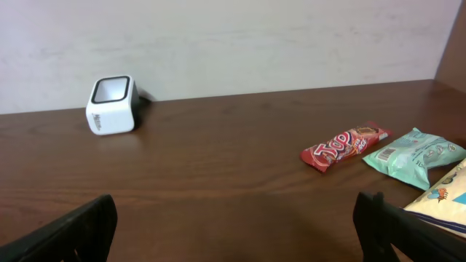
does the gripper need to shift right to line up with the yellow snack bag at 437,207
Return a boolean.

true

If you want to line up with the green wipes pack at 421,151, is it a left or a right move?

right

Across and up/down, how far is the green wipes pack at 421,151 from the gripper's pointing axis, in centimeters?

26.4 right, 9.2 down

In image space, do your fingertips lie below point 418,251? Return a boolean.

false

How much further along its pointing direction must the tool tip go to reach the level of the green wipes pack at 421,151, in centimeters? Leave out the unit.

21.4

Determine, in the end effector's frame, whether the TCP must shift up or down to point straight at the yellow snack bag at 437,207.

down

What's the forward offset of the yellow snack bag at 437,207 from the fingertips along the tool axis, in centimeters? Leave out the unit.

12.7

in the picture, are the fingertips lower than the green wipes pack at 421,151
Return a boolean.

true

